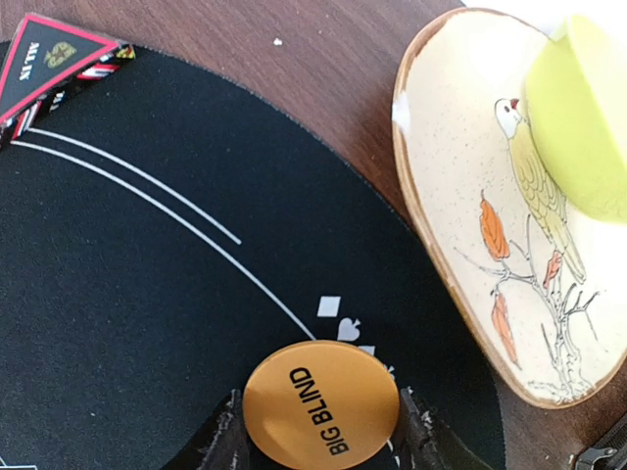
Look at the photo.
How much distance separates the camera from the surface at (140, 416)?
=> Around 8.5 cm.
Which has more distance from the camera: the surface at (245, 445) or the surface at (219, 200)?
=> The surface at (219, 200).
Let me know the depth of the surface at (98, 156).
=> Around 9.5 cm.
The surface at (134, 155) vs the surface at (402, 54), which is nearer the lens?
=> The surface at (134, 155).
